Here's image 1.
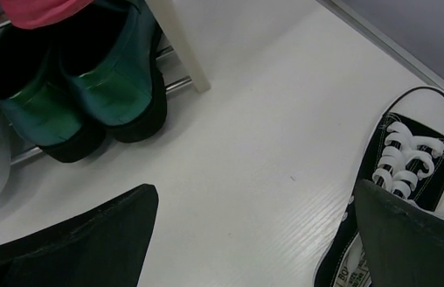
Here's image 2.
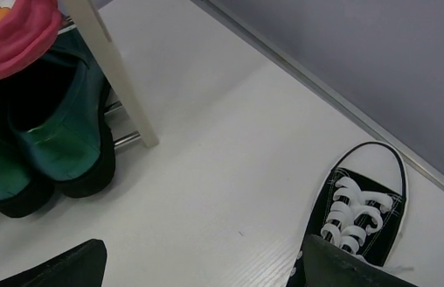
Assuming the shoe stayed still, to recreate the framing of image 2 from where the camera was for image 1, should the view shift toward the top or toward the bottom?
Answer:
toward the top
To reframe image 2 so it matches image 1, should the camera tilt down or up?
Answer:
down
